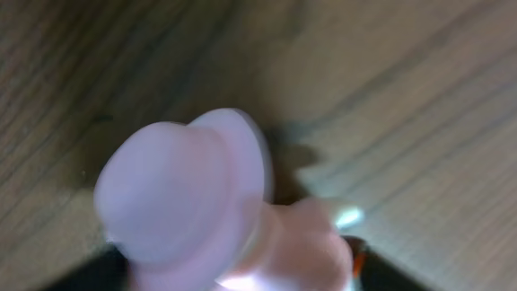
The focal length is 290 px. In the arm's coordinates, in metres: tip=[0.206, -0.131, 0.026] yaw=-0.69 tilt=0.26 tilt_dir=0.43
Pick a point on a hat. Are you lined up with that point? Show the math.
Hat: pixel (187, 207)
Where the gripper would land: (229, 219)
Error right in the image ≈ -0.017 m
Error up in the image ≈ 0.019 m
Image right, in the arm's axes = (cos(yaw), sin(yaw)) = (cos(-0.69), sin(-0.69)) = (0.771, -0.637)
Image up, in the arm's axes = (-sin(yaw), cos(yaw)) = (0.637, 0.771)
Move = error right × image right + error up × image up = -0.017 × (0.771, -0.637) + 0.019 × (0.637, 0.771) = (-0.001, 0.025) m
Goal = tip + move = (0.206, -0.131) + (-0.001, 0.025) = (0.205, -0.106) m
Distance to move = √((-0.001)² + 0.025²) = 0.025 m
Lined up (within 0.02 m)? 0.025 ≥ 0.02, so no
